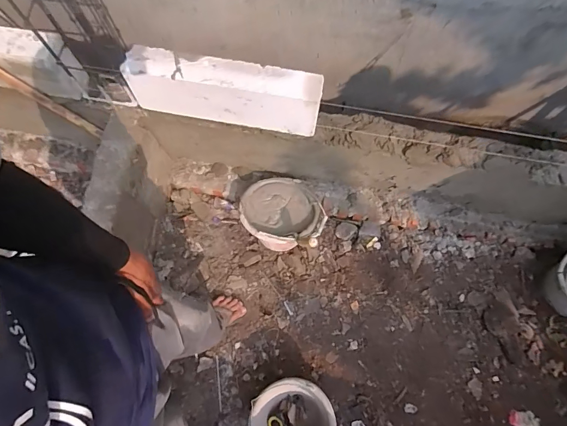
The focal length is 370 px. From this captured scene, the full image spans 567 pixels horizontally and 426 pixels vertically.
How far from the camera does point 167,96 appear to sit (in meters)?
1.096

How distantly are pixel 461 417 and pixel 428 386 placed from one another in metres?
0.122

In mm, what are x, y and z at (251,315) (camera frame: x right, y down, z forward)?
(-115, 364, 1327)

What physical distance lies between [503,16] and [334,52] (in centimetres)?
65.3

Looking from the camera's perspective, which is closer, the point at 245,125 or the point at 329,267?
the point at 245,125

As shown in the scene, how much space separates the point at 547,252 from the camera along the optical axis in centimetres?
133.2

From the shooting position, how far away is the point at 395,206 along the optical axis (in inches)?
55.05

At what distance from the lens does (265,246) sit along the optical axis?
140.8cm

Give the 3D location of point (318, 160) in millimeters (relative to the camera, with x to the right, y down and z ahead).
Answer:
(121, -181, 1286)

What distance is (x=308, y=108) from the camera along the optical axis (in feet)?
3.363

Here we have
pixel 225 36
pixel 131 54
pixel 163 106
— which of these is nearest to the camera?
pixel 131 54

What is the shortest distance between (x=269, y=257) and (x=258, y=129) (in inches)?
18.86

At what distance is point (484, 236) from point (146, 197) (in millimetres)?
1208

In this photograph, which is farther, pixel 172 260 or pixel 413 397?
pixel 172 260

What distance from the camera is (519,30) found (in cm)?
137.8

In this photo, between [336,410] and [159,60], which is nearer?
[159,60]

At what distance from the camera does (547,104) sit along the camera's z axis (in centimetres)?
165.3

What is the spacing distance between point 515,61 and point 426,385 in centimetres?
129.1

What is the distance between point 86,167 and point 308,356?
3.622ft

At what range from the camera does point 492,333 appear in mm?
1249

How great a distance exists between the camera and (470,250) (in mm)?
1352

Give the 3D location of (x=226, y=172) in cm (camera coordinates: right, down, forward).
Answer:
(-22.2, -15.8, 145.4)

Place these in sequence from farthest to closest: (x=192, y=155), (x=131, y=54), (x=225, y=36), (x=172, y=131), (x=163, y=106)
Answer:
(x=225, y=36) → (x=192, y=155) → (x=172, y=131) → (x=163, y=106) → (x=131, y=54)
